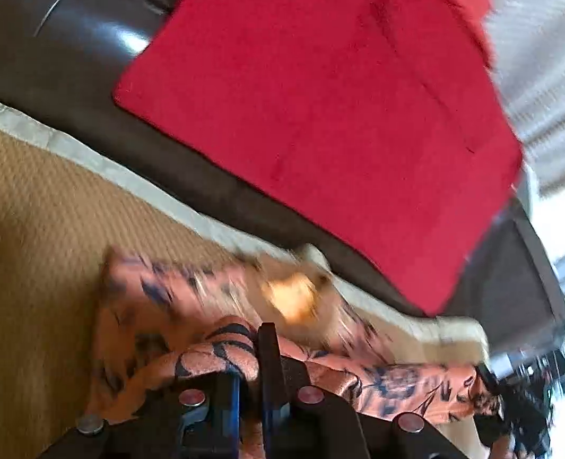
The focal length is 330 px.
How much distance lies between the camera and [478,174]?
26.15 inches

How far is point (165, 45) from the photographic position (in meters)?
0.322

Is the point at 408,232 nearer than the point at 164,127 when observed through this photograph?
No

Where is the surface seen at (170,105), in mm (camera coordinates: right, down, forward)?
(-129, -149, 353)

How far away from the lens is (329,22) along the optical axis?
39.8cm

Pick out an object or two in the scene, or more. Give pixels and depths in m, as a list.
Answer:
- red cloth (314, 96): 0.436 m
- dark sofa (97, 17): 0.268 m

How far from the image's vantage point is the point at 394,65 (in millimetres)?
468

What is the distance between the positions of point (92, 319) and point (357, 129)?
0.439 meters

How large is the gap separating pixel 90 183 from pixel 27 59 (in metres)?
0.176

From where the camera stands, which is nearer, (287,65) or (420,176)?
(287,65)

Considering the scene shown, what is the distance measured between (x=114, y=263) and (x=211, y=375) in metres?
0.199

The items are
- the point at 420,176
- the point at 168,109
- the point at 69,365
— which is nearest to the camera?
the point at 69,365

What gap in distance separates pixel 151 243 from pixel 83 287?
0.091 metres

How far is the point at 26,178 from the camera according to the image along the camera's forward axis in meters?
0.230

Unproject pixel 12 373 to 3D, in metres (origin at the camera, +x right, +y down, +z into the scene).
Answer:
(-0.186, 0.100, 0.153)

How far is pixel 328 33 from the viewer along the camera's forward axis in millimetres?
405

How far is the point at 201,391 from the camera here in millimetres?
76

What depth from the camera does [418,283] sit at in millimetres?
704
